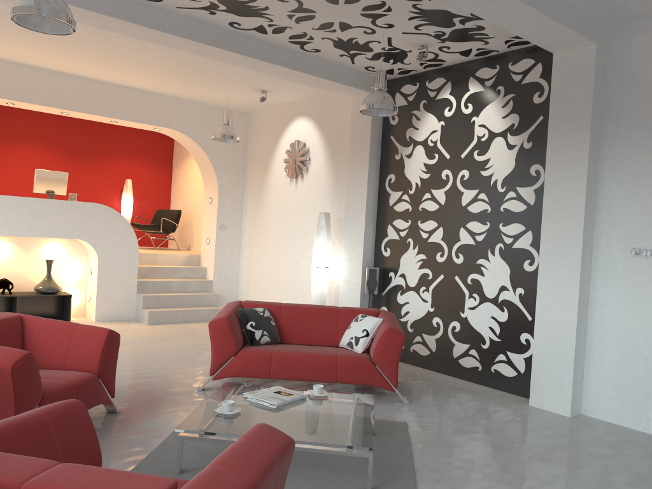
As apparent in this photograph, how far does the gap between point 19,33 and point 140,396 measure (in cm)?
431

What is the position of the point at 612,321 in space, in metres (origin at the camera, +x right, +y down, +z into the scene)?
(2.51, 0.68, 4.95)

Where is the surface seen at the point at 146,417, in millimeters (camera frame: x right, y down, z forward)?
(-1373, 1324, 4325)

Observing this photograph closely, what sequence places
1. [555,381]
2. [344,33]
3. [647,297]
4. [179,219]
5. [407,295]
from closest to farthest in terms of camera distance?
[647,297], [555,381], [344,33], [407,295], [179,219]

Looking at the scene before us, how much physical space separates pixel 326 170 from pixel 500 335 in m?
3.51

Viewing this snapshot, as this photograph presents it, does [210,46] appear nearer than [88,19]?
No

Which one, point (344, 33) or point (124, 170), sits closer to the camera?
point (344, 33)

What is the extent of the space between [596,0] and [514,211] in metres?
2.03

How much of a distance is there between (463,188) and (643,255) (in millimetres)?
1997

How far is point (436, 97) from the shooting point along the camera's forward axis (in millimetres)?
6577

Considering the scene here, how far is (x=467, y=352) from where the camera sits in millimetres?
6115

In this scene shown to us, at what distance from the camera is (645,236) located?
477 cm

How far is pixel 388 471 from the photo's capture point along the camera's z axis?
3568mm

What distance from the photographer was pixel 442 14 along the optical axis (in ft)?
16.5

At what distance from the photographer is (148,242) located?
11847 millimetres

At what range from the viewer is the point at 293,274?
8.61 meters

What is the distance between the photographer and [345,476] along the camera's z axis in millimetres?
3457

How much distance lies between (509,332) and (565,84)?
2.44 m

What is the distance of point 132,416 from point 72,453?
2.11m

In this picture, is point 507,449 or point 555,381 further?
point 555,381

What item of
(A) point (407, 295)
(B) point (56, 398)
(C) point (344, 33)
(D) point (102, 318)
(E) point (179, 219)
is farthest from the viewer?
(E) point (179, 219)

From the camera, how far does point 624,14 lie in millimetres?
4789

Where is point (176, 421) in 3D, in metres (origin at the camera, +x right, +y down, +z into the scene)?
(-1.13, 1.34, 4.27)
